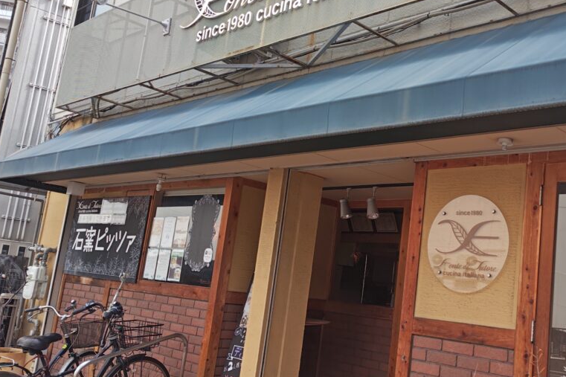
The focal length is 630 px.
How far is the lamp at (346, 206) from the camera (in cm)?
568.3
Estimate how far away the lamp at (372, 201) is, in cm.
546.9
